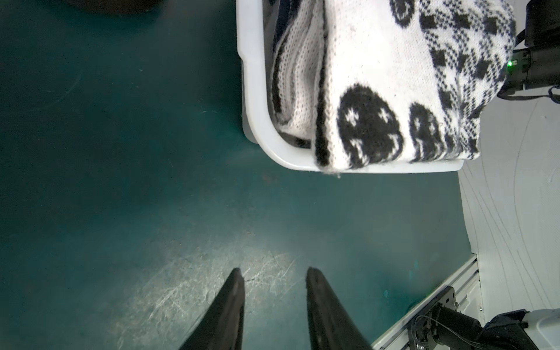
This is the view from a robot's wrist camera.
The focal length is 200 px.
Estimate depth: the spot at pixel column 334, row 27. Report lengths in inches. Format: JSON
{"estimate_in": 4.6}
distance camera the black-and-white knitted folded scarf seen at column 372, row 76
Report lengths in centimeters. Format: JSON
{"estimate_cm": 14.1}
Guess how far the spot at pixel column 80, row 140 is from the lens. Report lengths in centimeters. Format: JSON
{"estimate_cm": 14.8}
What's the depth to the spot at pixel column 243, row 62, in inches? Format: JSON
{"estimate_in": 4.5}
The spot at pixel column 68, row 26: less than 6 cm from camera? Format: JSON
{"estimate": false}
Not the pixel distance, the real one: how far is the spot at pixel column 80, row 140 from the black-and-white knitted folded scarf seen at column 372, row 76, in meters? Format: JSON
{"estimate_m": 0.222}
